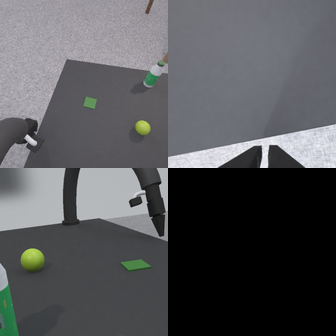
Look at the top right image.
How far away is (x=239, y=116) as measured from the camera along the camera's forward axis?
0.132 meters

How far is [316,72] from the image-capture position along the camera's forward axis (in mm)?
99

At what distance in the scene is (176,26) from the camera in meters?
0.142

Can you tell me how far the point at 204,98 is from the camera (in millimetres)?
144

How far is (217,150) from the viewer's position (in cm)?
105.8

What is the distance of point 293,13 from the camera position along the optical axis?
0.328 ft

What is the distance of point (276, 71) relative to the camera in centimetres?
11.1

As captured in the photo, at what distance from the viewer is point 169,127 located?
0.556 ft

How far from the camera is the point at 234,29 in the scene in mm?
120
